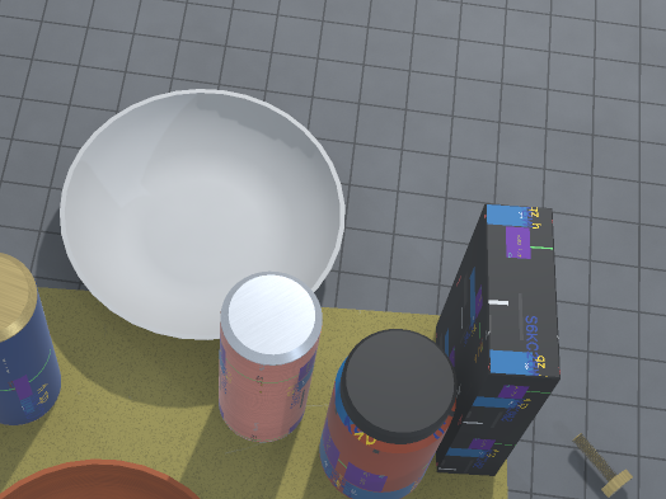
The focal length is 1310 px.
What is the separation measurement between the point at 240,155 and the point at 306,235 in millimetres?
74

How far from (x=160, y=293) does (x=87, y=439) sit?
10.2 centimetres

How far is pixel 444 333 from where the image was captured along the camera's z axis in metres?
0.791

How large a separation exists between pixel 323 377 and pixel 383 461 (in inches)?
4.80

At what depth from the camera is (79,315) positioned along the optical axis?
31.92 inches

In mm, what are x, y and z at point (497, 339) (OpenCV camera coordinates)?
(81, 44, 648)

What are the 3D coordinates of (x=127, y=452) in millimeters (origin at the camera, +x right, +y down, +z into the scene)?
(-122, 121, 774)

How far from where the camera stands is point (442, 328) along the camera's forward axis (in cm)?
79.7

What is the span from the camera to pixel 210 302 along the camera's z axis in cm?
81.6

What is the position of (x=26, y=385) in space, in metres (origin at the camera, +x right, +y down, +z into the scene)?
(-0.170, 0.076, 0.723)

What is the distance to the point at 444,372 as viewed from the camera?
0.681m

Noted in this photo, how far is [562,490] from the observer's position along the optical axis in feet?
2.584

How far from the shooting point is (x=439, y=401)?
2.209 feet

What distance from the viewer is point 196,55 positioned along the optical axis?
90.5cm

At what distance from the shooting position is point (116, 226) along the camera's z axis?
832mm
